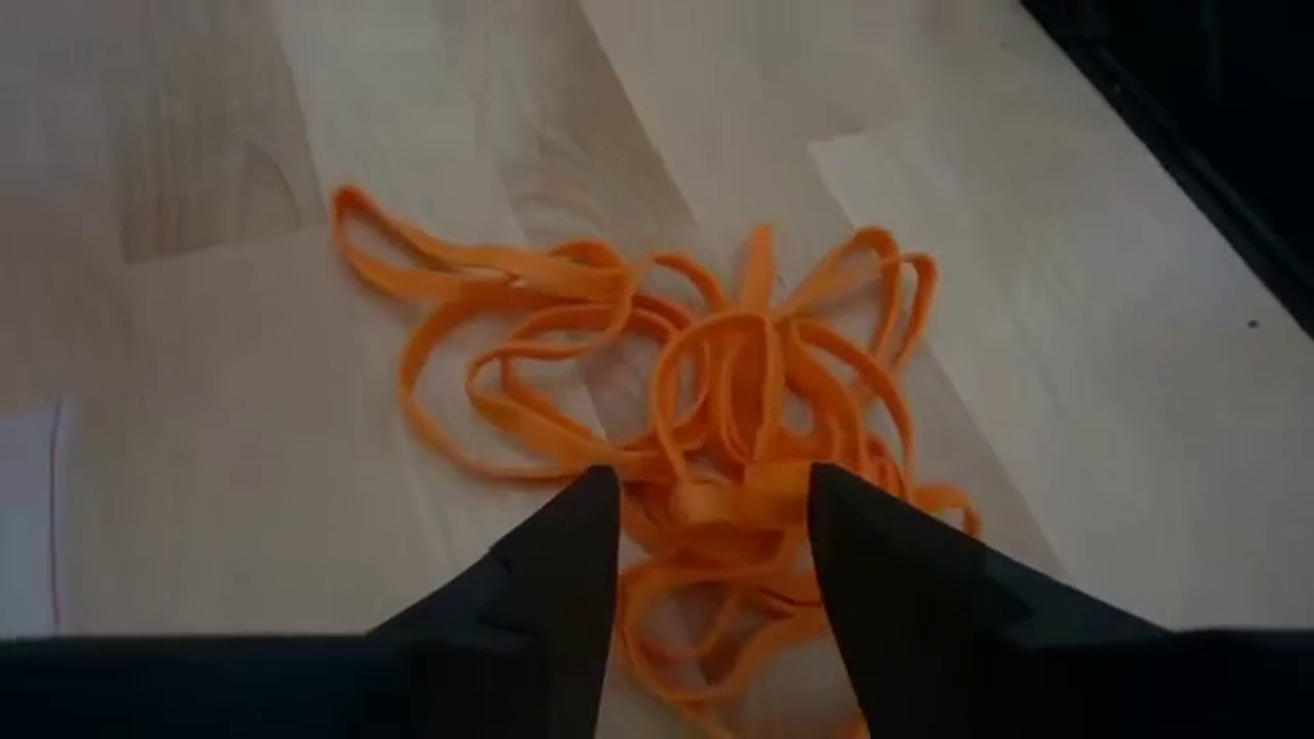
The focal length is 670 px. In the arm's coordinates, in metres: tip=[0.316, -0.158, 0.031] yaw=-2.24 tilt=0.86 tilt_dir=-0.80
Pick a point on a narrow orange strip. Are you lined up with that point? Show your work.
Narrow orange strip: pixel (713, 464)
Where the gripper would land if lowered vertically: (697, 527)
Gap right in the image ≈ 0.005 m
Gap up in the image ≈ 0.015 m
Image right, in the arm's axes = (cos(yaw), sin(yaw)) = (cos(-2.24), sin(-2.24)) = (-0.620, -0.784)
Image up, in the arm's axes = (-sin(yaw), cos(yaw)) = (0.784, -0.620)
Move = gap right × image right + gap up × image up = 0.005 × (-0.620, -0.784) + 0.015 × (0.784, -0.620) = (0.009, -0.013) m
Goal = tip + move = (0.316, -0.158) + (0.009, -0.013) = (0.325, -0.171) m
Length of the move = √(0.009² + (-0.013)²) = 0.016 m
Lined up (within 0.02 m)? 0.016 < 0.02, so yes
